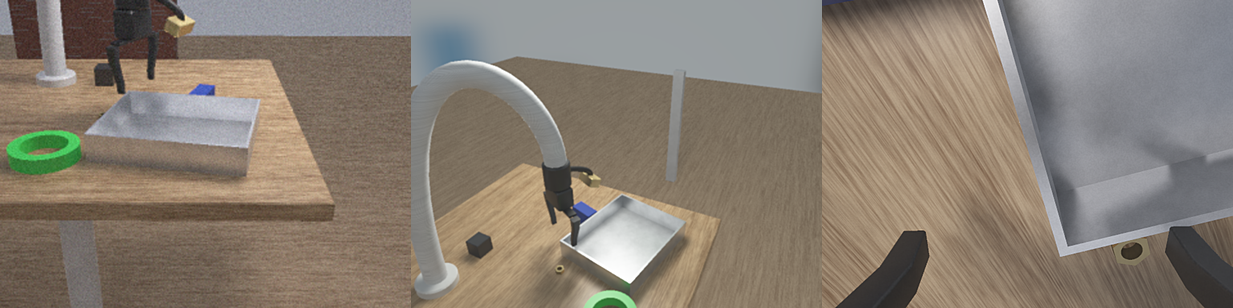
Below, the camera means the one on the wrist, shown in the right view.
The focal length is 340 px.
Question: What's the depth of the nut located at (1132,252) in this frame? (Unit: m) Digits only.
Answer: 0.201

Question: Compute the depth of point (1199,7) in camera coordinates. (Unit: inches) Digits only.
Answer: 5.9

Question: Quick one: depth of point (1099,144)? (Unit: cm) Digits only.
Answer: 17.4

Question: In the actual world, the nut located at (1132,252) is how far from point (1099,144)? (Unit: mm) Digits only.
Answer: 72

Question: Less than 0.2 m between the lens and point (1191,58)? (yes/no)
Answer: yes

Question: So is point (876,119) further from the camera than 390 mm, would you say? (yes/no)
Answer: no

